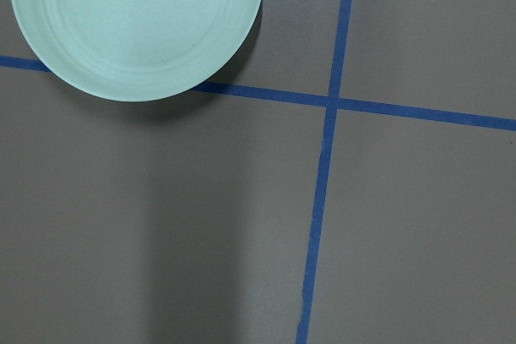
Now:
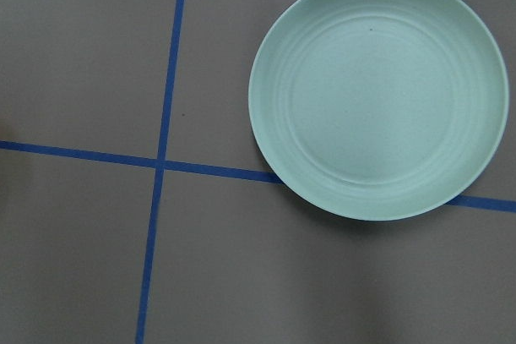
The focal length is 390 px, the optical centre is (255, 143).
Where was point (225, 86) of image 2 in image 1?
out of view
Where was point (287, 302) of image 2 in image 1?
[56, 197]
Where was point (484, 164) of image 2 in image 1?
[238, 44]
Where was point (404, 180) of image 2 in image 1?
[173, 66]
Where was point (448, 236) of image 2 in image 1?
[215, 124]
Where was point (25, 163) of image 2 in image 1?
out of view
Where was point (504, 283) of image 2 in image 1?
[264, 168]
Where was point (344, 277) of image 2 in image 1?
[115, 169]
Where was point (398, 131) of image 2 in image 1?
[170, 16]
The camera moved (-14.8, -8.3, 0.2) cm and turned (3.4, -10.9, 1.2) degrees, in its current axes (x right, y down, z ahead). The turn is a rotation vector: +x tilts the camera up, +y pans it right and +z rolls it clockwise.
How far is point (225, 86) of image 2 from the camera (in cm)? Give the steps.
Same point in image 1: out of view, so can't triangulate
Estimated depth ≈ 42.6 cm
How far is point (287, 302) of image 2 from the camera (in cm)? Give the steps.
Same point in image 1: (56, 197)
Lens distortion: small
With the camera's turn undone = (56, 197) rotated by (-3.4, 10.9, -1.2) degrees = (142, 219)
Parallax in x = 142 - 287 = -145 px
Pixels from centre = 142 - 255 = -113 px
Depth = (focal length × move right - pixels from centre × move ahead) / parallax = (390 × (-14.8) - (-113) × 0.2) / (-145) = (-5772 - (-22.6)) / (-145) = -5749.4 / (-145) = 39.7 cm
